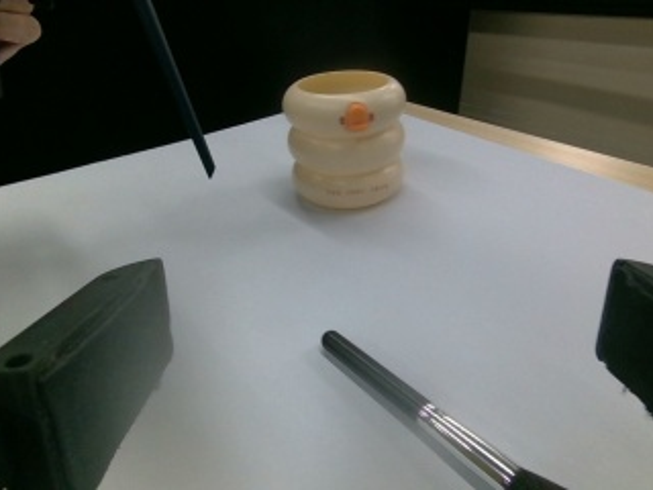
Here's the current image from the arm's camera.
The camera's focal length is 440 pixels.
3D dist the handle located at (421,415) to the spot at (325,184) - 217 mm
3D dist the spot at (590,184) to the holder located at (345,139) - 225 mm
3D dist the spot at (145,315) to the spot at (270,221) - 311 mm
3D dist the spot at (617,317) to the spot at (511,403) - 150 mm
depth at the spot at (617,317) - 80 mm
